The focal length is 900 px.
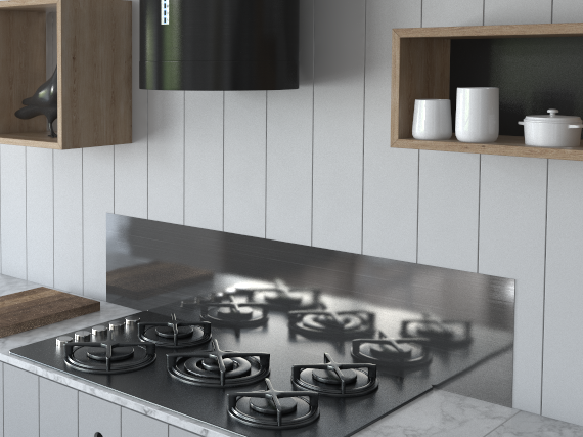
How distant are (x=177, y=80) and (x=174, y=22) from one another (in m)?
0.14

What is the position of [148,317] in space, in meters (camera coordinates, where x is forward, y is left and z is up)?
(2.81, 0.44, -0.31)

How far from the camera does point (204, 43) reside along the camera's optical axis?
2112 mm

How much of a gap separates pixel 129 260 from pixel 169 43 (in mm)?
972

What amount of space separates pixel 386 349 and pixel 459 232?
1.22ft

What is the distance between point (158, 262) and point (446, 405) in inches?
39.9

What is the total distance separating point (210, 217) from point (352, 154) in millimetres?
523

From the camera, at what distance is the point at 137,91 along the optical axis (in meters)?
2.79

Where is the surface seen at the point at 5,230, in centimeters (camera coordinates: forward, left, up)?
(327, 105, -5)

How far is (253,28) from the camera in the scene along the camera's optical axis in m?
2.13

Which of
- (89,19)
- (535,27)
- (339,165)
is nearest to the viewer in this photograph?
(535,27)

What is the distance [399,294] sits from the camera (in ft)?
7.74

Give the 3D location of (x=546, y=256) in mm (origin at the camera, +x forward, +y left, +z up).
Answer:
(2136, -557, -78)

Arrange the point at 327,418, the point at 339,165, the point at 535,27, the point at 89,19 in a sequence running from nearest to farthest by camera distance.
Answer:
the point at 535,27
the point at 327,418
the point at 339,165
the point at 89,19

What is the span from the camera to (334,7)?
2349mm

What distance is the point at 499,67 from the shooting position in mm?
2127

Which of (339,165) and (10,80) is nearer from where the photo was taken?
(339,165)

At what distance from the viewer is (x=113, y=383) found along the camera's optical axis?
224 centimetres

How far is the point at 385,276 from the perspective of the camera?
2375 millimetres

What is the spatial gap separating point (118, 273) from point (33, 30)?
88cm

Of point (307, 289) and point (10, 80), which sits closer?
point (307, 289)

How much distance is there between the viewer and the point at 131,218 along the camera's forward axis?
288 cm
